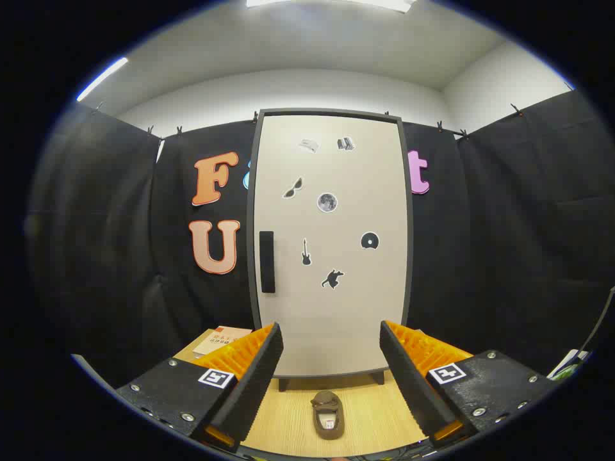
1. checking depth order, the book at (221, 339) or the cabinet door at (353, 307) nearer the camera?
The cabinet door
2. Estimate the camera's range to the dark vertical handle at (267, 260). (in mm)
~399 millimeters
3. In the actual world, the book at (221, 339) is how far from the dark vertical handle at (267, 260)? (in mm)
~491 millimeters
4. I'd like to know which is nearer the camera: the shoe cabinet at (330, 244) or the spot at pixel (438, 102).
The shoe cabinet at (330, 244)
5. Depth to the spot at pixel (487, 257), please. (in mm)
~743 millimeters
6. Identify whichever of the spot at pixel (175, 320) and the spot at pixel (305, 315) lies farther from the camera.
The spot at pixel (175, 320)
